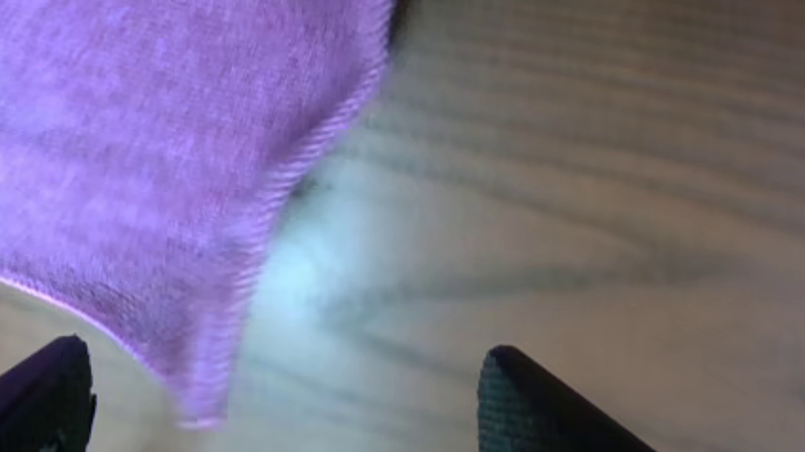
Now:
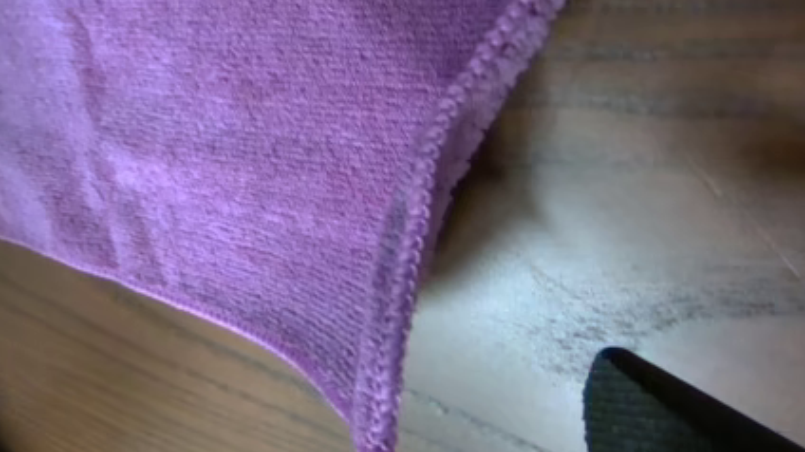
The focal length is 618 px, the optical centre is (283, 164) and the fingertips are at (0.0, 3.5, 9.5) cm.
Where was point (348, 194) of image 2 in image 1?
[171, 197]
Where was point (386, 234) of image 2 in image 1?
[211, 239]
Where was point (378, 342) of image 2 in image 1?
[219, 339]
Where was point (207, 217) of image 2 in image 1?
[26, 198]
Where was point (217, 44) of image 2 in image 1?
[57, 50]
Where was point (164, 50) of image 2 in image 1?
out of view
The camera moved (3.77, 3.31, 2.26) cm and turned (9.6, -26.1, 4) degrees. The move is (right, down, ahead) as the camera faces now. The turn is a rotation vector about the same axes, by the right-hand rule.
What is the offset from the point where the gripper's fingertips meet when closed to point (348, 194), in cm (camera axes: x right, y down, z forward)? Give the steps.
Same point in image 1: (171, 197)
Lens distortion: small
Corrected for the turn = (171, 197) rotated by (-9.6, 26.1, -4) degrees = (466, 305)
Disparity in x = 466 - 348 = 118 px
Pixels from centre = 466 - 283 = 183 px
Depth = (focal length * move right - pixels from centre * move ahead) / disparity = (618 * 3.77 - 183 * 2.26) / 118 = (2329.86 - 413.58) / 118 = 1916.28 / 118 = 16.2 cm
Right of the camera = (x - centre x) * depth / focal length = (348 - 283) * 16.2 / 618 = 1.7 cm
Down from the camera = (y - centre y) * depth / focal length = (194 - 164) * 16.2 / 618 = 0.8 cm
Offset = (right, down, depth) - fingertips = (1.7, 0.8, 16.2) - (0.0, 3.5, 9.5) = (1.7, -2.7, 6.7) cm
Between the fingers? no
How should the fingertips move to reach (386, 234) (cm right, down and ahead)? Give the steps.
Same point in image 1: (211, 239)
Lens distortion: small
Corrected for the turn = (211, 239) rotated by (-9.6, 26.1, -4) degrees = (515, 351)
Disparity in x = 515 - 386 = 129 px
Pixels from centre = 515 - 283 = 232 px
Depth = (focal length * move right - pixels from centre * move ahead) / disparity = (618 * 3.77 - 232 * 2.26) / 129 = (2329.86 - 524.32) / 129 = 1805.54 / 129 = 14.0 cm
Right of the camera = (x - centre x) * depth / focal length = (386 - 283) * 14.0 / 618 = 2.3 cm
Down from the camera = (y - centre y) * depth / focal length = (234 - 164) * 14.0 / 618 = 1.6 cm
Offset = (right, down, depth) - fingertips = (2.3, 1.6, 14.0) - (0.0, 3.5, 9.5) = (2.3, -1.9, 4.5) cm
Between the fingers? no
